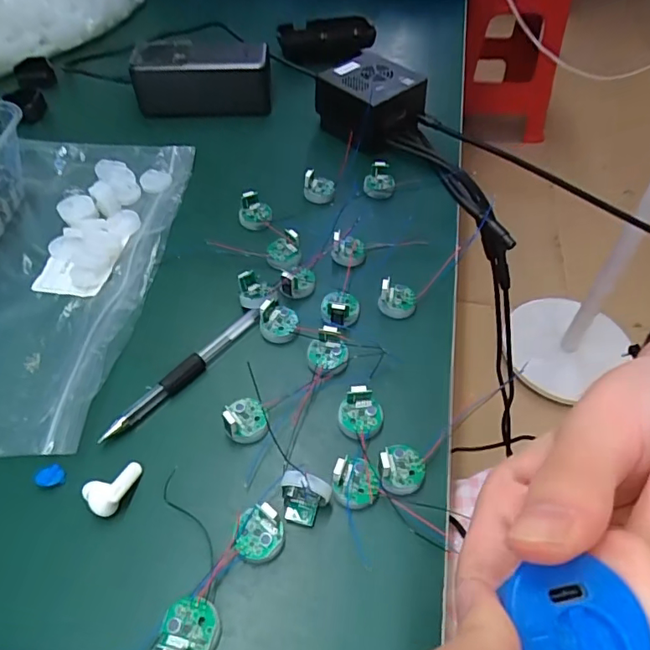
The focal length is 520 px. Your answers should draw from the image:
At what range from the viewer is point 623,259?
3.613ft

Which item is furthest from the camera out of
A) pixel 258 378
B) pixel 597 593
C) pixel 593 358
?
pixel 593 358

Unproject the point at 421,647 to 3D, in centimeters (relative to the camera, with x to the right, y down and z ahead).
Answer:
(4.2, 14.1, 22.5)

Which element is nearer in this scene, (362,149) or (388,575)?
(388,575)

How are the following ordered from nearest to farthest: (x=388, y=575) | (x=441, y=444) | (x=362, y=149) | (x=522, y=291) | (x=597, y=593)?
1. (x=597, y=593)
2. (x=388, y=575)
3. (x=441, y=444)
4. (x=362, y=149)
5. (x=522, y=291)

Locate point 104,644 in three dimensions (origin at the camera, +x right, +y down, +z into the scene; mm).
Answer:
(-98, 142, 230)

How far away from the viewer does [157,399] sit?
1.014 feet

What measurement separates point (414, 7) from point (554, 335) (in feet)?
2.824

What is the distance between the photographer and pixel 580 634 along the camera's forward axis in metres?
0.105

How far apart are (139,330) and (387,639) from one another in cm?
24.1

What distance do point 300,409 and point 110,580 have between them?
12.7 cm

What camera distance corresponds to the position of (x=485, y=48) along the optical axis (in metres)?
1.933

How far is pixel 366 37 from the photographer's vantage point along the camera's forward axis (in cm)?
58.6

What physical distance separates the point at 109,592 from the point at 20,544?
56 mm

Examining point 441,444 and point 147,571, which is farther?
point 441,444

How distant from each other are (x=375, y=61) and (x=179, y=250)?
26.1 centimetres

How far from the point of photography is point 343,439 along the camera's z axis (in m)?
0.298

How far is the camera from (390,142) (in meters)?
0.472

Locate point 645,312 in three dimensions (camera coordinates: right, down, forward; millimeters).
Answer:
(806, -33, 1297)

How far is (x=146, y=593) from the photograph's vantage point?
243mm

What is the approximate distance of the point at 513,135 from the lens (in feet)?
6.977

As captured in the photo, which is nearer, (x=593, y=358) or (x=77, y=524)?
(x=77, y=524)

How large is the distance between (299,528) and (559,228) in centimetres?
142.2
